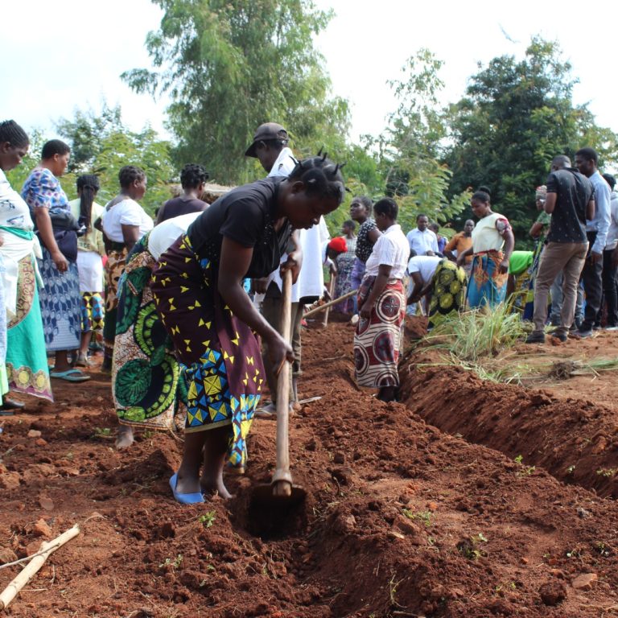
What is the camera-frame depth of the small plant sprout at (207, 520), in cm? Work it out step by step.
Opposite edges: (198, 519), (215, 519)
Real span parallel to the image plane ~ 7.2 cm
Span in pixels = 215 - 198 = 17 px
Focal length ~ 720 px
Distance from the camera = focal length * real span / span in pixels = 720 * 7.2 / 17 = 304.9 cm
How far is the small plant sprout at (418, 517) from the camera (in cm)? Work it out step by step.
Opposite edges: (403, 513), (432, 515)
Real span parallel to the image plane ~ 12.7 cm
Span in pixels = sqrt((432 - 403)**2 + (515 - 513)**2) = 29 px
Distance from the camera = focal length * real span / span in pixels = 720 * 12.7 / 29 = 315.3 cm
